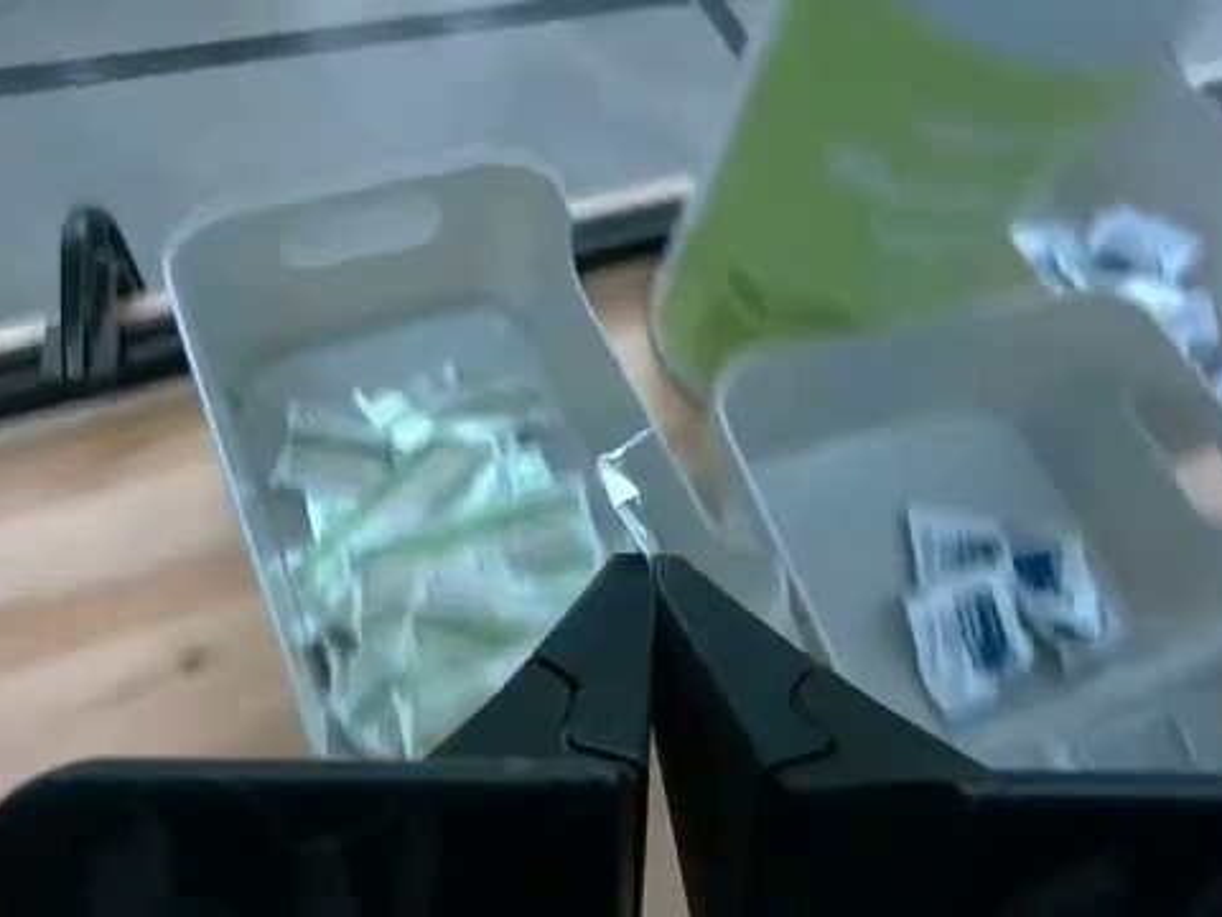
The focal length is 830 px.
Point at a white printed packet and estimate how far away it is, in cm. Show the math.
Position in the image: (976, 650)
Opposite edges: (952, 582), (989, 701)
Size in pixels = √((989 - 952)² + (701 - 582)²) = 125 px
Physical size ≈ 4.6 cm
Depth = focal length × physical size / size in pixels = 830 × 4.6 / 125 = 30.5 cm
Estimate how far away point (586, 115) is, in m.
1.75
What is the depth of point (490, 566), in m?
0.26
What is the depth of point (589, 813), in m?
0.04
